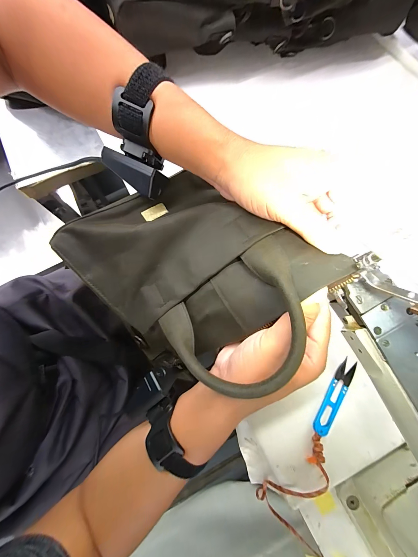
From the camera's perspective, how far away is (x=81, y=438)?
0.37 meters

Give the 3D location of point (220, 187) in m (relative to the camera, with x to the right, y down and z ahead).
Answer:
(0.011, -0.087, 0.215)

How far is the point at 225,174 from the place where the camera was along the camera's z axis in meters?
0.19

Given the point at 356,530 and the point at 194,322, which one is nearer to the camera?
the point at 194,322

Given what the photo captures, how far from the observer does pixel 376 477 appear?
0.26m

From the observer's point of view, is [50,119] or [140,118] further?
[50,119]

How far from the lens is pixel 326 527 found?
0.934 feet

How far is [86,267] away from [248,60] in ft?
1.62

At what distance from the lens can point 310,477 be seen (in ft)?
0.89

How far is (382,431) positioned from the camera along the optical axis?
0.929ft

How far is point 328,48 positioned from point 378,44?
10.8 centimetres

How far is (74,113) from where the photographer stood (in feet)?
0.74

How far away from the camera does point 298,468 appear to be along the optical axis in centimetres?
27.4

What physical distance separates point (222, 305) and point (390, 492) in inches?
11.01

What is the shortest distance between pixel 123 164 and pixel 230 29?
0.32 metres

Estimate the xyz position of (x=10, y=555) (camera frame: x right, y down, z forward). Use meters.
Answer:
(-0.172, 0.241, 0.195)

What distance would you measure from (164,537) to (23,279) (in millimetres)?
750

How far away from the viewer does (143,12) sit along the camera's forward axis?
330 mm

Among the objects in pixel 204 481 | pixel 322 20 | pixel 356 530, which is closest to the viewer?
pixel 356 530

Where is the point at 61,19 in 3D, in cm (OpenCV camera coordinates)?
(-11.3, -19.9, 17.3)

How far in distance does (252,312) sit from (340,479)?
0.853ft

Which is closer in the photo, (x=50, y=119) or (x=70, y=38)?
(x=70, y=38)

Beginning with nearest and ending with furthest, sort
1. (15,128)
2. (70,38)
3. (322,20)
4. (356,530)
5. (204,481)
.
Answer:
(70,38), (356,530), (322,20), (15,128), (204,481)
